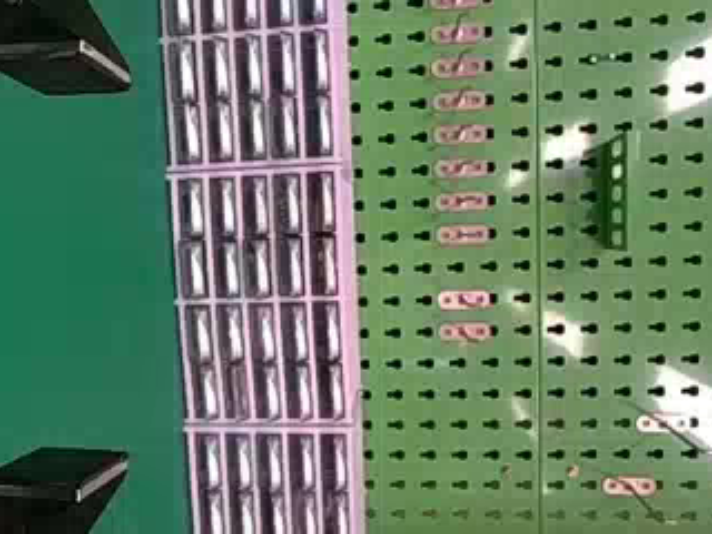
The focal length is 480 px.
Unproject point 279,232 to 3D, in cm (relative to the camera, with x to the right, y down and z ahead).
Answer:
(-9.6, -4.3, 60.4)

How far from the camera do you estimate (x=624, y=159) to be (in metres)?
0.639

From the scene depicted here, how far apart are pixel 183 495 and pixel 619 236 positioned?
68.5cm

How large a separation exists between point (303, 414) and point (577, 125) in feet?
1.865

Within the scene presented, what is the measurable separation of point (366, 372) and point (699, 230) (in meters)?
0.545

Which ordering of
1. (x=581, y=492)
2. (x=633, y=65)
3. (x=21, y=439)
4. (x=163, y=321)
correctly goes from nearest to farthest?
(x=21, y=439) < (x=163, y=321) < (x=633, y=65) < (x=581, y=492)

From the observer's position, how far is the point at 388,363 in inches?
30.11

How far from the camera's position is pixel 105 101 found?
49.8cm

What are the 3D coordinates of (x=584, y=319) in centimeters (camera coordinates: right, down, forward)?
(34.6, 8.0, 72.1)

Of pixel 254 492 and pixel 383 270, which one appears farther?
pixel 383 270

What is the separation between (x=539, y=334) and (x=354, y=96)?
462 mm

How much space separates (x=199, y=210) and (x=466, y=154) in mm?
394

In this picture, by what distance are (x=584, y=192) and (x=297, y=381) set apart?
49.8 cm

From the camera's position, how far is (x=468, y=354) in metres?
0.744

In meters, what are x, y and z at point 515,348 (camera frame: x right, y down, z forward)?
(0.245, 0.125, 0.736)

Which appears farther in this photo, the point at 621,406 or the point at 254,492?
the point at 621,406

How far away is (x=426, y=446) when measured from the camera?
2.500 ft

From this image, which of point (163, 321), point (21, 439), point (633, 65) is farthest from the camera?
point (633, 65)

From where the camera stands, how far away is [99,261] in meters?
0.480

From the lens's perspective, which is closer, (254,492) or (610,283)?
(254,492)

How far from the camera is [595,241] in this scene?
71.2 cm

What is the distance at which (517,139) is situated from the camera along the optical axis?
714 millimetres

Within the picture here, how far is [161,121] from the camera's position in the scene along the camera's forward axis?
607 millimetres
